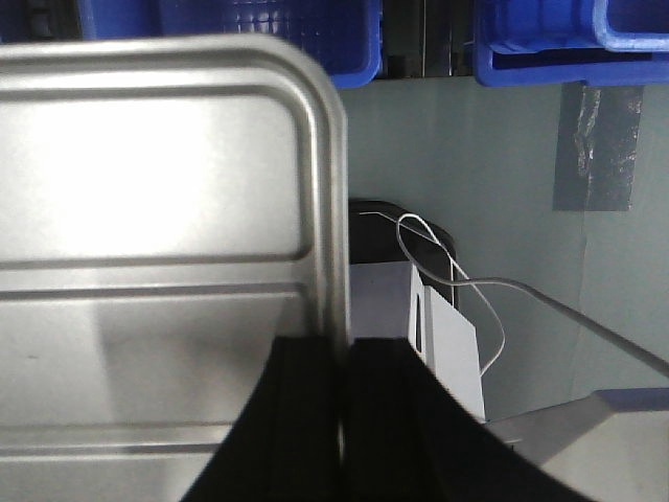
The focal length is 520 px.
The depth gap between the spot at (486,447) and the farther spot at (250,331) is 5.2 centimeters.
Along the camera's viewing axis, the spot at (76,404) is 14.0 centimeters out.
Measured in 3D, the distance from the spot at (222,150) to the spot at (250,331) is 4.5 centimeters.
